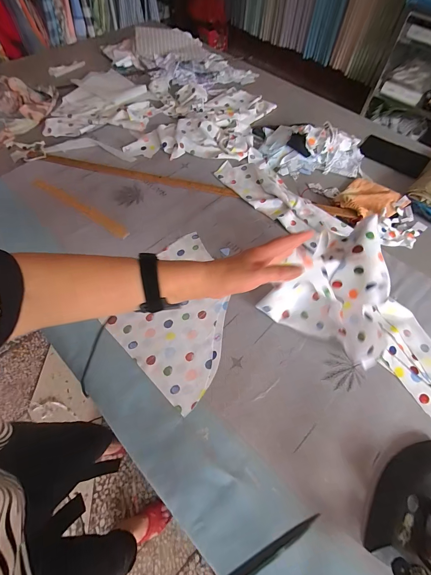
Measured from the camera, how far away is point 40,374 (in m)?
1.352

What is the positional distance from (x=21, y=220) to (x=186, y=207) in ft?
1.439

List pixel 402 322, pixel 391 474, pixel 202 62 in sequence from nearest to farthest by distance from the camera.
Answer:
1. pixel 391 474
2. pixel 402 322
3. pixel 202 62

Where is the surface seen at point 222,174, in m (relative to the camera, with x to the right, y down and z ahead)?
(0.020, -0.330, 0.821)

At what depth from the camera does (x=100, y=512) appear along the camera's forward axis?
42.50 inches

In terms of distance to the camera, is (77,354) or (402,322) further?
(402,322)

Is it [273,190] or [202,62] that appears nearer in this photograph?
[273,190]

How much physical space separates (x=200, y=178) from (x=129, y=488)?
1.192m

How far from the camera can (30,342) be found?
1.396 meters

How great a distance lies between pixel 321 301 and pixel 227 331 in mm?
211

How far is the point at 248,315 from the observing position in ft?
1.924

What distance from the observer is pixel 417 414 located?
509 mm

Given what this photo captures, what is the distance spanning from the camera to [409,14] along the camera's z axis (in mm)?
1805

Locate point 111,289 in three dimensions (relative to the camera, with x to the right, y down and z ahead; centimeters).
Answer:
(-12.2, 0.2, 33.0)

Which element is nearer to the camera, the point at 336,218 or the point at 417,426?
the point at 417,426

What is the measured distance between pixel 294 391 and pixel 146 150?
80.8 cm

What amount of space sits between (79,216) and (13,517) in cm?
64.0

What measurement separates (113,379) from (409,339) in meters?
0.589

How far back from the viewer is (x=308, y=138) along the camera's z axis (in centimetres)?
85.3

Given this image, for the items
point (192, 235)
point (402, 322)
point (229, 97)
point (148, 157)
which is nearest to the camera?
point (402, 322)

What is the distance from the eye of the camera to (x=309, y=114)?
1.246 meters

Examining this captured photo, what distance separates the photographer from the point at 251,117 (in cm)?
101.1

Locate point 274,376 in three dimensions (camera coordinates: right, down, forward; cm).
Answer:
(11.1, 16.8, 52.8)
